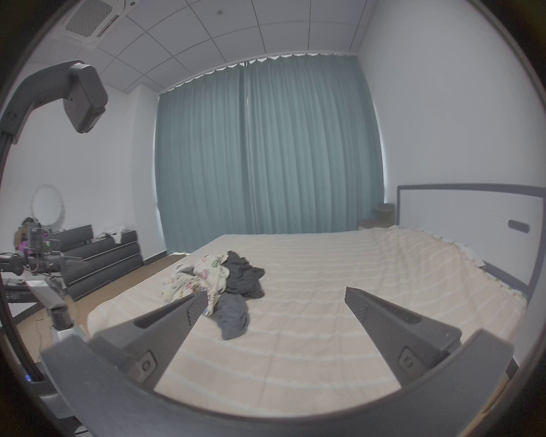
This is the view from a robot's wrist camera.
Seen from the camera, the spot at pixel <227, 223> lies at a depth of 2.0 metres.
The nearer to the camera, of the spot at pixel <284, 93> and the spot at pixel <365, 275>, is the spot at pixel <365, 275>.
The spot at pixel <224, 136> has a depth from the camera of 1.8 metres.
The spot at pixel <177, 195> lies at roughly 2.0 metres from the camera.
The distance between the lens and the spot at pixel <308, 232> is 1.8 metres.
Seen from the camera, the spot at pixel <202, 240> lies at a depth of 2.1 metres.
